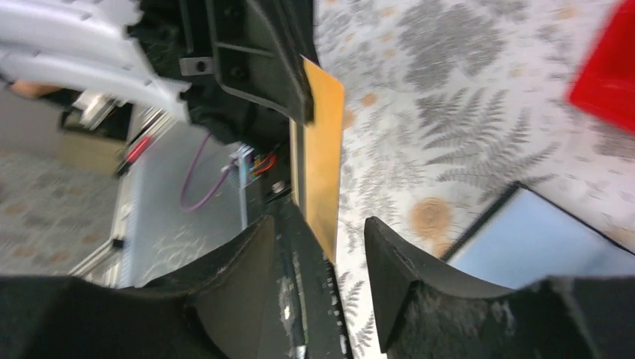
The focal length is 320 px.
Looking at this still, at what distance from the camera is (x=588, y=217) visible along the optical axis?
0.763 feet

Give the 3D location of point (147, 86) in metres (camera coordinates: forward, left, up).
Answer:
(0.348, 0.187, 0.105)

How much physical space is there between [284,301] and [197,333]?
1.087ft

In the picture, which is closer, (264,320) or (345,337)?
(345,337)

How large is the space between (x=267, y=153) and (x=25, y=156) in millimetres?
2130

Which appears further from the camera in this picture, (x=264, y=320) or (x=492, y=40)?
(x=264, y=320)

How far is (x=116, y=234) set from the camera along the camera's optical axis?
0.741m

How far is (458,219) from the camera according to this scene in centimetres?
28.8

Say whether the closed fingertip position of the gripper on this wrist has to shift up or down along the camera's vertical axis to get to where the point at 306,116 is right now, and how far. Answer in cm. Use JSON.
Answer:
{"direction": "up", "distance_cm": 4.5}

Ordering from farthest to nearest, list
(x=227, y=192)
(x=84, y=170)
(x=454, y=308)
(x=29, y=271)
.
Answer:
1. (x=84, y=170)
2. (x=29, y=271)
3. (x=227, y=192)
4. (x=454, y=308)

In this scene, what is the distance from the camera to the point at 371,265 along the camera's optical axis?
0.126m

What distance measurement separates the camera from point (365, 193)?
0.360 m

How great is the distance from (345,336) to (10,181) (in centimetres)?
221.8

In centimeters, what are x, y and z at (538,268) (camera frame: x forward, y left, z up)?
(23.2, -15.8, -6.2)

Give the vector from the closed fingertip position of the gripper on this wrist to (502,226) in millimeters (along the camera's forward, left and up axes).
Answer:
(108, -147, -17)

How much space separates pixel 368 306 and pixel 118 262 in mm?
604

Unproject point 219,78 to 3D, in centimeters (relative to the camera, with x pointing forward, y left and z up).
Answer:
(17.6, 5.5, 5.7)

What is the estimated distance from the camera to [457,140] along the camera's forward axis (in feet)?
1.032

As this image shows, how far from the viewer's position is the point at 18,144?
1850 millimetres

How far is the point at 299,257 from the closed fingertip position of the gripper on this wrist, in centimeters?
24.7

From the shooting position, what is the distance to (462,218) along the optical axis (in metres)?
0.286

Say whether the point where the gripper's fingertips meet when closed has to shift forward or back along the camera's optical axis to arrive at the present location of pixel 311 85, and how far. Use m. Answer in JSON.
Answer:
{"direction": "back", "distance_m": 0.020}

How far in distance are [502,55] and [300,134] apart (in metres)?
0.269

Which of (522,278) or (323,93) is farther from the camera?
(522,278)

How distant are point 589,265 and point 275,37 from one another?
245mm

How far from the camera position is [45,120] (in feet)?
6.629

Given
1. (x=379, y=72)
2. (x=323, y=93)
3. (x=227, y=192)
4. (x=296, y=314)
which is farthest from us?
(x=227, y=192)
